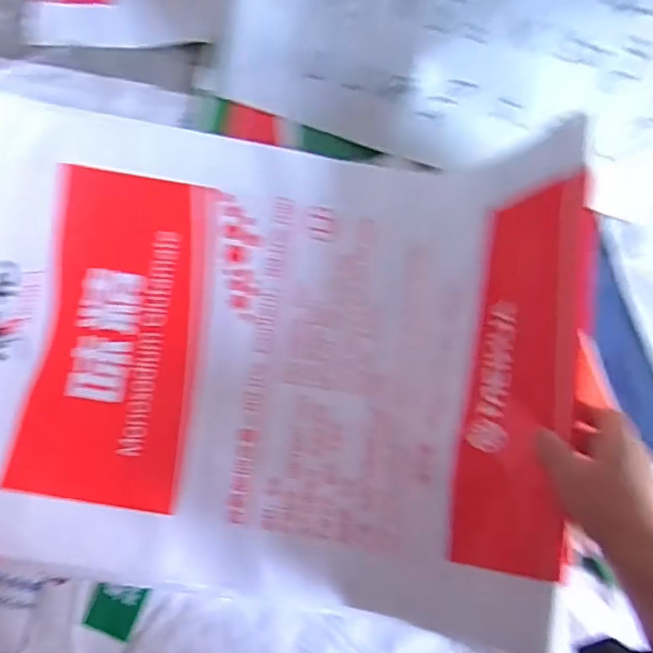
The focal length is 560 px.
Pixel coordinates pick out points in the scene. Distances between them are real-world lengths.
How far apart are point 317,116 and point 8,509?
1.937 feet

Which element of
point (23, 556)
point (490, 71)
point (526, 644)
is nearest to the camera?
point (526, 644)

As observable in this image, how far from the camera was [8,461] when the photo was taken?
533mm

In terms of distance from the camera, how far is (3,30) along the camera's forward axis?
2.413 feet

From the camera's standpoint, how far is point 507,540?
1.689 ft

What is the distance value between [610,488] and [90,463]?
0.48 m

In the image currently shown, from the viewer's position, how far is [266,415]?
0.63 metres

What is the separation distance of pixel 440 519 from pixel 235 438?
0.23 m

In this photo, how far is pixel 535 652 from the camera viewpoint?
47.1 centimetres

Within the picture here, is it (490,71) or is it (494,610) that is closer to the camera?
(494,610)

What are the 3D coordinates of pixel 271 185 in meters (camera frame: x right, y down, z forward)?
(-0.073, -0.158, 0.709)

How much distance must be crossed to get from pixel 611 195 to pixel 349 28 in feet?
1.22

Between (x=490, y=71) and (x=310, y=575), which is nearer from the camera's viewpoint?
(x=310, y=575)

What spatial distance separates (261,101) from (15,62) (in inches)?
12.43

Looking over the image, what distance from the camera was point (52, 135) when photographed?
662mm

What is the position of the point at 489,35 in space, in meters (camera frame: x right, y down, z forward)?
(0.159, -0.297, 0.717)

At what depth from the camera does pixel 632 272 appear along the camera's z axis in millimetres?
811

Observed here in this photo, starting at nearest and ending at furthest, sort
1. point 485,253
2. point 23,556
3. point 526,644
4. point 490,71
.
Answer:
1. point 526,644
2. point 23,556
3. point 485,253
4. point 490,71

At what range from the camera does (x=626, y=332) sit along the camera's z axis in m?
0.81

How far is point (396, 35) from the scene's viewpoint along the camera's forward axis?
2.357 ft

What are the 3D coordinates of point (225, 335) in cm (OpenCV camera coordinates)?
(-12.0, 1.3, 64.4)

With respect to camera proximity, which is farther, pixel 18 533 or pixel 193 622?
pixel 193 622

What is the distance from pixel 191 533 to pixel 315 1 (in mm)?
610
